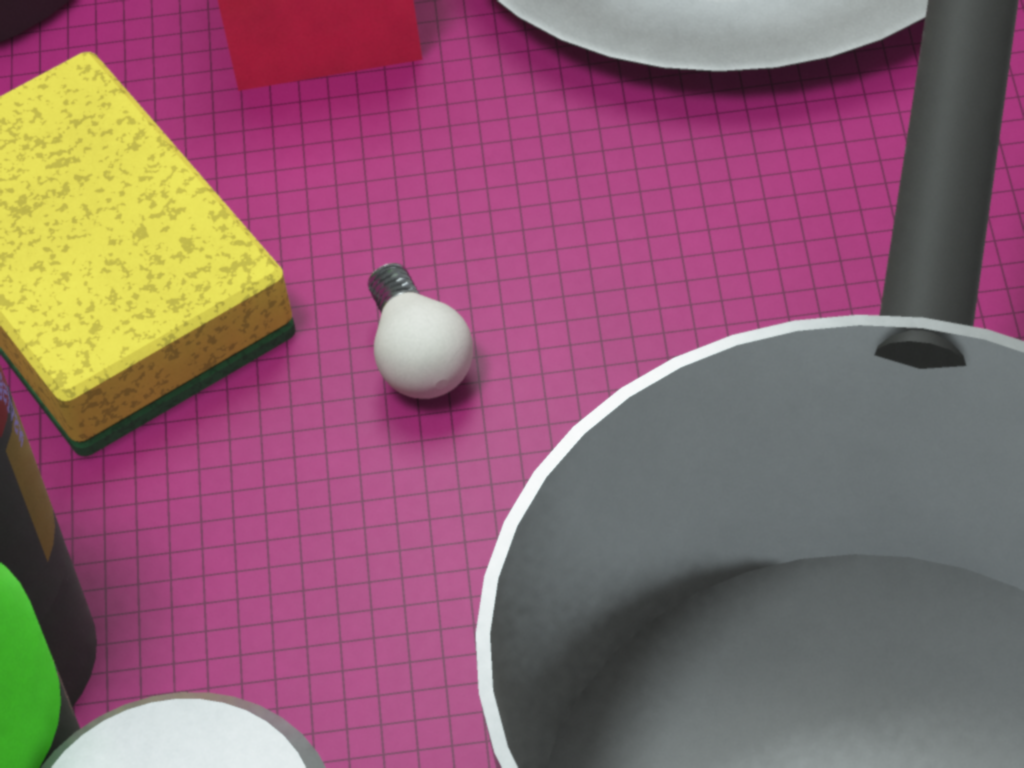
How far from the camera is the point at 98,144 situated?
81.2 cm

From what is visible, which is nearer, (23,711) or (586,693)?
(23,711)

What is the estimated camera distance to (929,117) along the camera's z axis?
693 millimetres

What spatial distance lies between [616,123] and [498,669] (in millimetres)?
245

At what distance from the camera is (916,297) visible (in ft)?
2.199

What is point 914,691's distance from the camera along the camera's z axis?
713mm

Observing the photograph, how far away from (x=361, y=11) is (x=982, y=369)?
25.1 cm

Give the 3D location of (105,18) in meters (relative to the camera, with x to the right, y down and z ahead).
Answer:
(-0.123, -0.111, 0.881)

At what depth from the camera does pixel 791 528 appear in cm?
72.8

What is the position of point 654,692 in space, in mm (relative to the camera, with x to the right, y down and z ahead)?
(35, 76, 719)

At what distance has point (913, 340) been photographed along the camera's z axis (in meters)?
0.665

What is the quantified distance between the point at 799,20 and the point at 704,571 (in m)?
0.192

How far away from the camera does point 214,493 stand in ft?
2.530

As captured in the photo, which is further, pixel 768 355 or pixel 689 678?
pixel 689 678

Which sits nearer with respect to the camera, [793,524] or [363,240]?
[793,524]

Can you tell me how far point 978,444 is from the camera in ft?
2.271

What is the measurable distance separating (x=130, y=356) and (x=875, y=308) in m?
0.201

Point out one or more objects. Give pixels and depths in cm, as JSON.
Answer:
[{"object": "sponge", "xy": [119, 261], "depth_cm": 78.5}]
